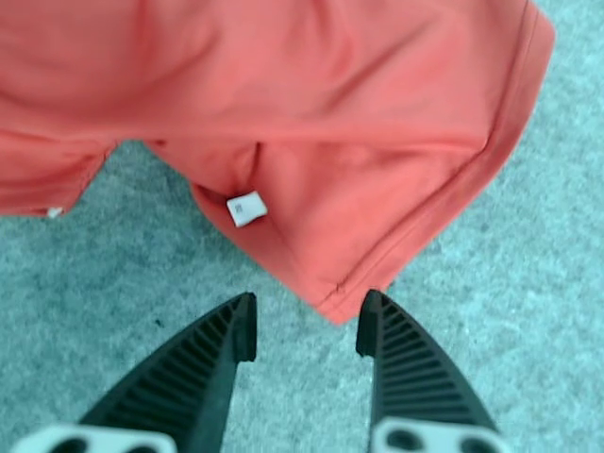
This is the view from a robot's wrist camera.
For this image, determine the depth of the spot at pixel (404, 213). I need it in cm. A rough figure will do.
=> 20
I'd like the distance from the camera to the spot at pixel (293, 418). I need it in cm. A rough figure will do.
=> 19
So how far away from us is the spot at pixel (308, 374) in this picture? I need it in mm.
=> 195
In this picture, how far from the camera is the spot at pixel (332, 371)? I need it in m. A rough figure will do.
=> 0.20
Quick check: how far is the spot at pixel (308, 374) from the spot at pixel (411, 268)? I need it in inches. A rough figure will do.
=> 3
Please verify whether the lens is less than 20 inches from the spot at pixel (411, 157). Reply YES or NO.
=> YES
